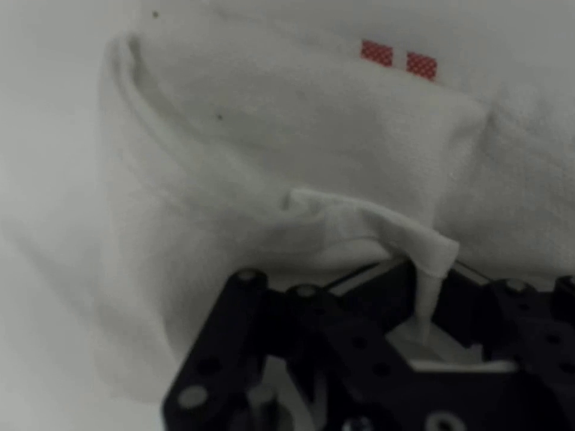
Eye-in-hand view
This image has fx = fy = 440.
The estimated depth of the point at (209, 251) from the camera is 6.0 inches.
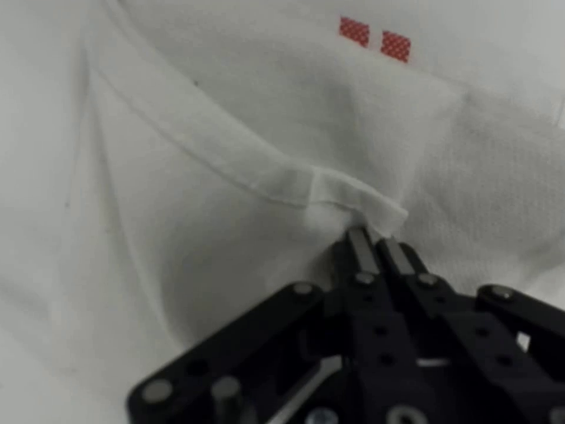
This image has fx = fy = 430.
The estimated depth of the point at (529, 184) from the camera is 6.1 inches.
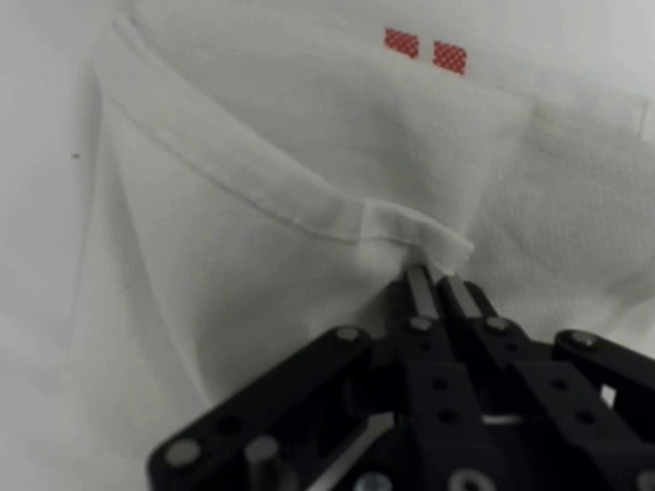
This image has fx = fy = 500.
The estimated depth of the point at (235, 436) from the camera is 3.5 inches.
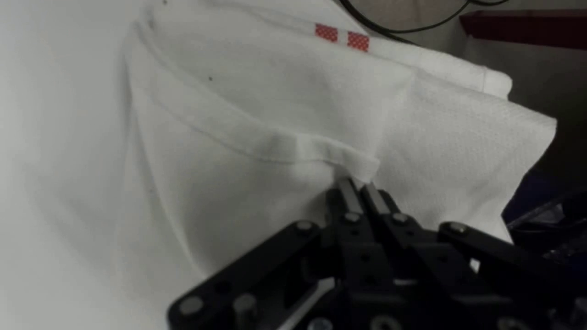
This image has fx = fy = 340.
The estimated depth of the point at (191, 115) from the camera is 6.1 inches.
